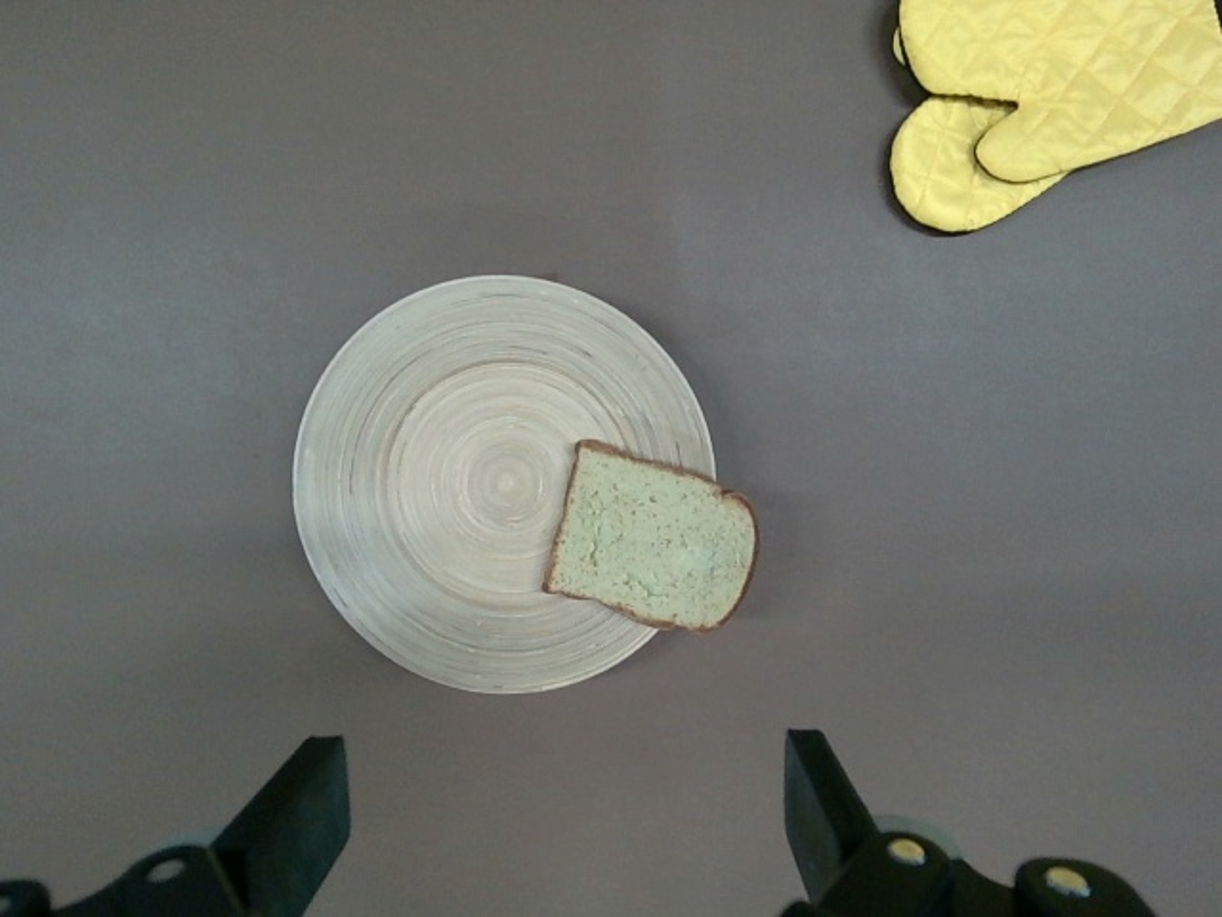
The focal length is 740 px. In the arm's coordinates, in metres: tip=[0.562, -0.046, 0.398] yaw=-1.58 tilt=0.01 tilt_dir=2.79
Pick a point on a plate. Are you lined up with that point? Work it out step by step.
Plate: at (501, 482)
Spot straight below the gripper: (605, 502)
Gap right in the image: about -0.079 m
Gap up in the image: about 0.012 m
Image right, in the arm's axes = (cos(yaw), sin(yaw)) = (cos(-1.58), sin(-1.58)) = (-0.009, -1.000)
Image up, in the arm's axes = (-sin(yaw), cos(yaw)) = (1.000, -0.009)
Move = gap right * image right + gap up * image up = -0.079 * (-0.009, -1.000) + 0.012 * (1.000, -0.009) = (0.013, 0.079) m
Target = tip + move = (0.562, -0.046) + (0.013, 0.079) = (0.575, 0.033) m
Length of the move = sqrt(0.013^2 + 0.079^2) = 0.080 m
Lined up (within 0.02 m)? 0.080 >= 0.02, so no
